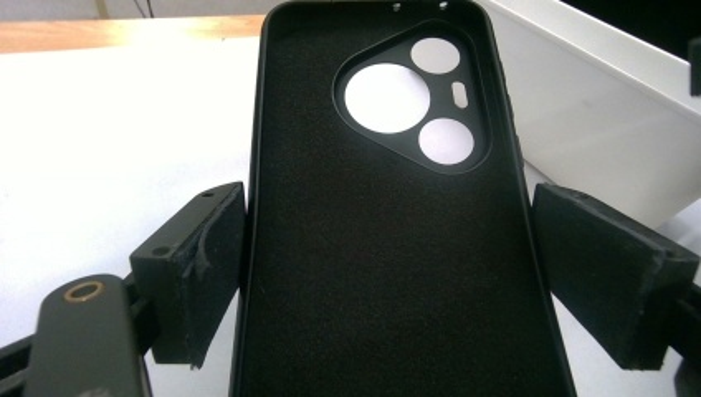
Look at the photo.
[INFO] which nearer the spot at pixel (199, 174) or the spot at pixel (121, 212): the spot at pixel (121, 212)
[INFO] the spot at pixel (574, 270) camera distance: 3 inches
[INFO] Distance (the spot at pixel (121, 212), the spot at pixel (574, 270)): 8 inches
